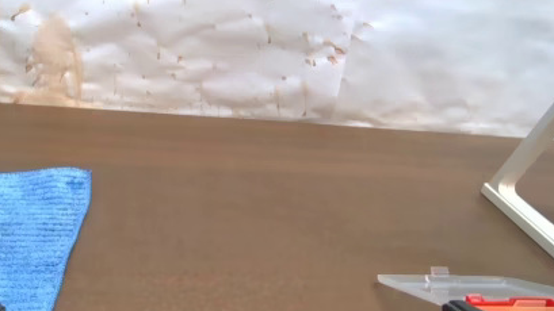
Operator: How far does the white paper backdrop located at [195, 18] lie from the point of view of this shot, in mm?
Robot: 563 millimetres
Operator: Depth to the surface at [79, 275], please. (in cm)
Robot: 31.5 centimetres
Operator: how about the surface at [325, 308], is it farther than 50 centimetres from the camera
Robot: no
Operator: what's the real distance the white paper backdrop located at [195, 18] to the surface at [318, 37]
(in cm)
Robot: 16.9 centimetres
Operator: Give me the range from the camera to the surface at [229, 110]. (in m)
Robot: 0.629 metres
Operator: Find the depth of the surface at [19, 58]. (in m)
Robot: 0.526 metres
